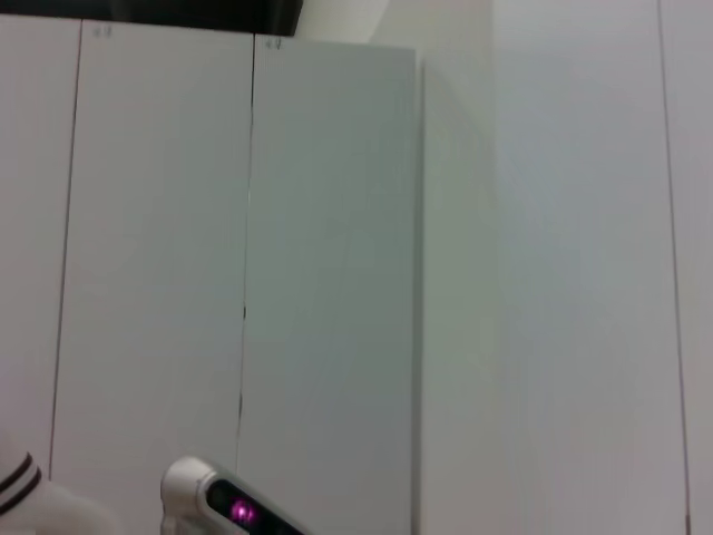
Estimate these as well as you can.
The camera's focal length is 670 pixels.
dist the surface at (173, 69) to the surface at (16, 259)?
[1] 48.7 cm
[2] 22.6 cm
[1] 48.7 cm
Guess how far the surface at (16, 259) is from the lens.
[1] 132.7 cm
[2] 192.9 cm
[1] 132.7 cm
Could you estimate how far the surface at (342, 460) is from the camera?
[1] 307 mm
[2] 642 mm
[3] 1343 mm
[3] 1343 mm
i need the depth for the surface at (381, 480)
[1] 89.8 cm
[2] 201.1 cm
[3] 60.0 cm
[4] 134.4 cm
[4] 134.4 cm
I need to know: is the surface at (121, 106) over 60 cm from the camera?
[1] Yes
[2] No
[1] Yes
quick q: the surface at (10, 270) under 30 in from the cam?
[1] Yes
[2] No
[2] No
